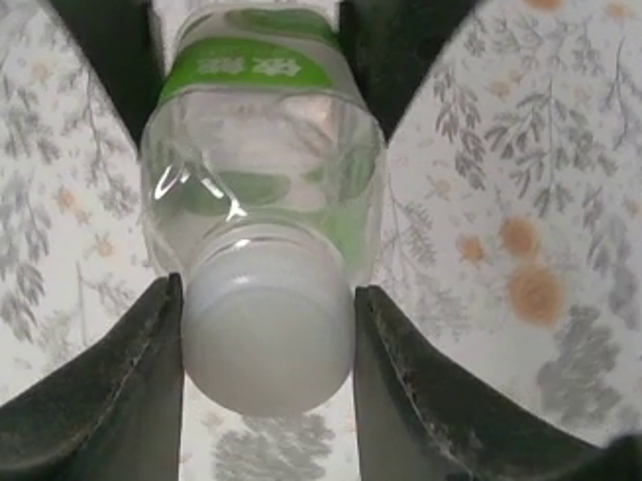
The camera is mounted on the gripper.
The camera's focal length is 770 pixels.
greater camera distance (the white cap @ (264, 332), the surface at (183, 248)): The surface at (183, 248)
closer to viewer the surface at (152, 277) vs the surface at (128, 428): The surface at (128, 428)
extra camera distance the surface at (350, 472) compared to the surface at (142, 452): 38.0 centimetres
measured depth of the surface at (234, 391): 14.4 centimetres
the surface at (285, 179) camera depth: 16.3 centimetres
